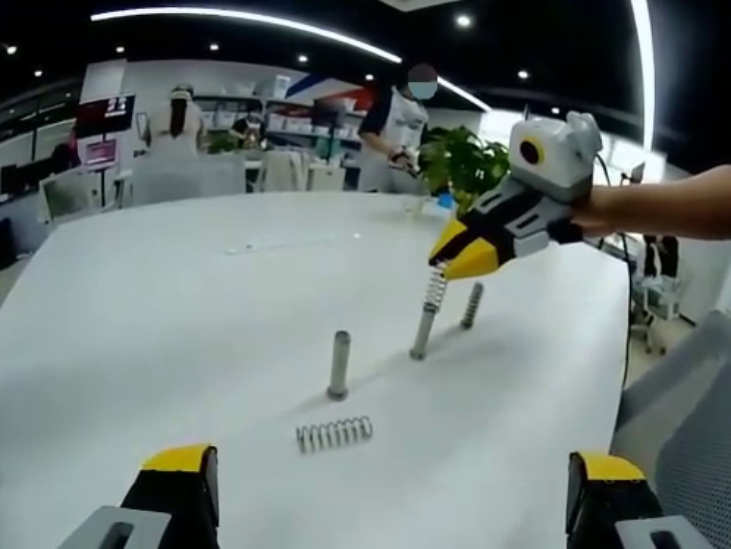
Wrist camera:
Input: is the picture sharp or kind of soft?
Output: it's kind of soft, especially in the background where details are blurry.
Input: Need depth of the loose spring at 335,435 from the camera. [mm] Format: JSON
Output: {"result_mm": 196}
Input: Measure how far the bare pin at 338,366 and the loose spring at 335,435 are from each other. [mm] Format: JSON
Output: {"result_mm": 51}
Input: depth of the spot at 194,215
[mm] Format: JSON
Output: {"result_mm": 728}
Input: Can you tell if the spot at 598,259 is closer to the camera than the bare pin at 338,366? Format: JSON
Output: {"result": false}
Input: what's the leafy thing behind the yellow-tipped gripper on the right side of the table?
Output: it's a green plant.
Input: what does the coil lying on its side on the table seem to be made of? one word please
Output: metal
